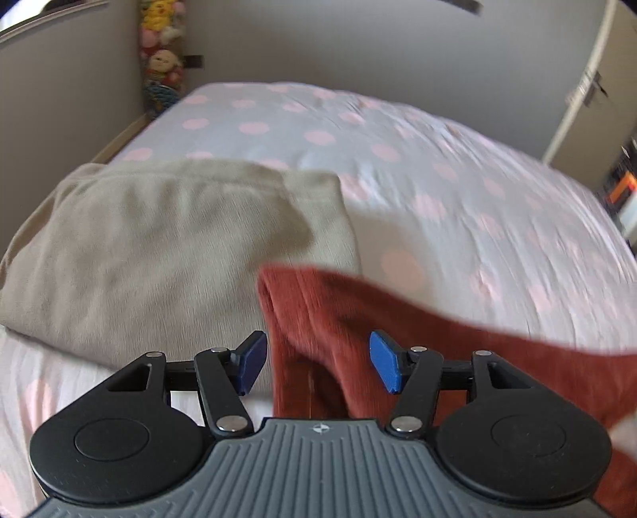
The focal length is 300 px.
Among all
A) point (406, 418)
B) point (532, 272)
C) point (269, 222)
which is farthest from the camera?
point (532, 272)

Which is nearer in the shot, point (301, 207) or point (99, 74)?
point (301, 207)

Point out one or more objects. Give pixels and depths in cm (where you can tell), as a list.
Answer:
- folded beige garment (167,247): 30.0 cm
- rust-red fleece garment (398,331)
- bed (438,167): 63.9 cm

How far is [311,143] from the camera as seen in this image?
0.603 meters

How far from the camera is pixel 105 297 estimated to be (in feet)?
0.826

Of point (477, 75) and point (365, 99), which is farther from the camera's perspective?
point (477, 75)

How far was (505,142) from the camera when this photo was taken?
4.958 feet

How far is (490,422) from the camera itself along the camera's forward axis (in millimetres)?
55

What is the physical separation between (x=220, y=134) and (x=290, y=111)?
214 millimetres

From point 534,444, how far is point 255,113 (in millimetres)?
790

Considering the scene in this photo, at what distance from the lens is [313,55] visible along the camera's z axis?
1345 mm

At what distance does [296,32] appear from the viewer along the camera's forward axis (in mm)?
1245

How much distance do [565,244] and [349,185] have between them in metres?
0.591

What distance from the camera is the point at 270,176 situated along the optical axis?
0.395 metres

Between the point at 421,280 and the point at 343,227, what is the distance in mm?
148

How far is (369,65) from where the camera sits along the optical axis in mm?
1347

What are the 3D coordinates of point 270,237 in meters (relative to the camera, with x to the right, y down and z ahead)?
(-0.055, -0.031, 0.328)

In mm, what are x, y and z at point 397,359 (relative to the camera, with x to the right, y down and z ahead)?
(28, 34, 100)
